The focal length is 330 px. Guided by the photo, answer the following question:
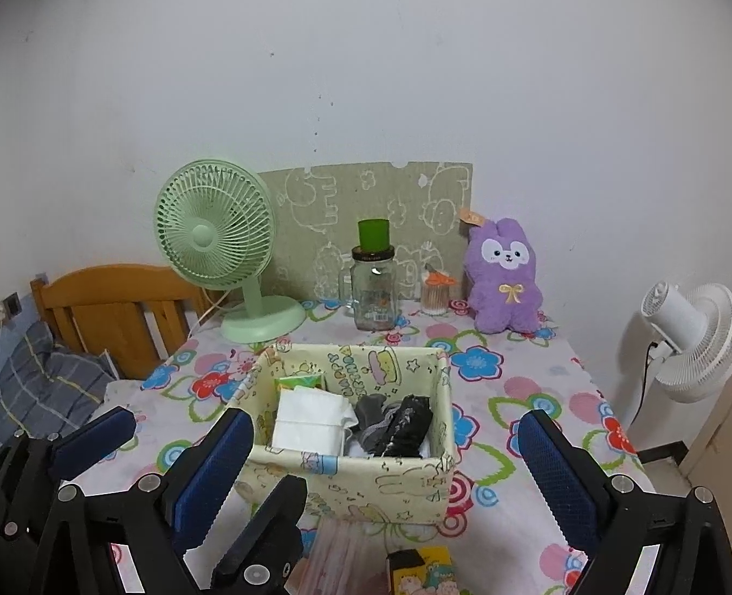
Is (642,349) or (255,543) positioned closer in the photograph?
(255,543)

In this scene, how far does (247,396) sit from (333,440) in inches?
3.60

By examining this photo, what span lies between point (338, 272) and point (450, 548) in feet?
1.846

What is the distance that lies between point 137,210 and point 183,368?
1.552ft

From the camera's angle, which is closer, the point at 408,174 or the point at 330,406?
the point at 330,406

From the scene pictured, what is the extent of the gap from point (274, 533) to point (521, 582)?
236mm

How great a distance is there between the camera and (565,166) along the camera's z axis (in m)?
0.546

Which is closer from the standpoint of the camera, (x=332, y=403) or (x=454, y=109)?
(x=332, y=403)

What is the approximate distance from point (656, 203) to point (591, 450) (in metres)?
0.623

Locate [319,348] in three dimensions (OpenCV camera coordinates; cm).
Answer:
(-4.9, 5.4, 35.2)

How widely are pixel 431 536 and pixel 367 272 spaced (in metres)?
0.399

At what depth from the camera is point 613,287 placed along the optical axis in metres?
0.623

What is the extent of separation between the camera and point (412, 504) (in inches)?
8.78

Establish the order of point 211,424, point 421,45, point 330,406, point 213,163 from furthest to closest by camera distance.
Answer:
point 421,45 > point 213,163 > point 211,424 > point 330,406

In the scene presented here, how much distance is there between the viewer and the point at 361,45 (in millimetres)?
505

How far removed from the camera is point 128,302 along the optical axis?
29.92 inches

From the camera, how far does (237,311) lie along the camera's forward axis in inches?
25.27

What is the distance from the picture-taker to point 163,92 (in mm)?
561

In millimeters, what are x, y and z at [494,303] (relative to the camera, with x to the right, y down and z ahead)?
(213, 8, 528)

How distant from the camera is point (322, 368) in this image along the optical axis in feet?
1.170

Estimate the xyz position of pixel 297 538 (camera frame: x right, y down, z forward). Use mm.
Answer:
(-22, 71, 79)

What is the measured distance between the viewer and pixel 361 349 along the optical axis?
0.346m

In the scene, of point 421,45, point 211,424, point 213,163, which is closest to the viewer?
point 211,424
